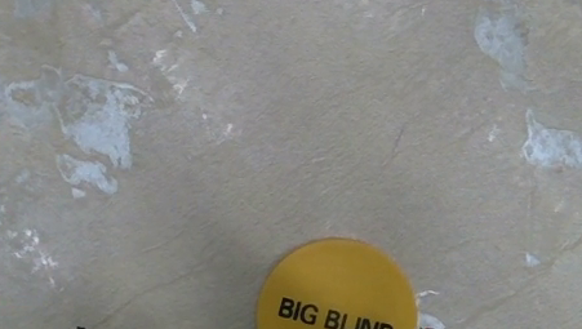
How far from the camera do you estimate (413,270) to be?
0.170 metres

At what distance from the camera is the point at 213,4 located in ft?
0.557

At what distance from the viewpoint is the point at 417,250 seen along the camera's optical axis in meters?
0.170

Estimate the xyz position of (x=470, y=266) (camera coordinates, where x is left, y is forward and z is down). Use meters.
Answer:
(-0.054, 0.170, 0.031)

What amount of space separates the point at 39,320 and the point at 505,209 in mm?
146

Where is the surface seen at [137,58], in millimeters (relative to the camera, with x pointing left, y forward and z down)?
(46, 168, -32)

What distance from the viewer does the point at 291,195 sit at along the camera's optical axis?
0.554ft

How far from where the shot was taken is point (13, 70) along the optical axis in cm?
16.7

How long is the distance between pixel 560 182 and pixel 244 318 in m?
0.104

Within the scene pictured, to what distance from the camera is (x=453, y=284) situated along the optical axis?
0.558 ft

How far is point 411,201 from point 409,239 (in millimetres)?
11

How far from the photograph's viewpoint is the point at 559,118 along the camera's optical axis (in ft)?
0.568

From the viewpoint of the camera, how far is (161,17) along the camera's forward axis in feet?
0.555

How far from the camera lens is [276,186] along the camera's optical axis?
169 mm

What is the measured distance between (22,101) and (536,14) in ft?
0.514

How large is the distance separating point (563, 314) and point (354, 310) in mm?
64

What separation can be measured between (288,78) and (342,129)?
0.074 ft

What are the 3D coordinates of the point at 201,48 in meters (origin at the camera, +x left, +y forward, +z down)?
(0.027, 0.169, -0.035)
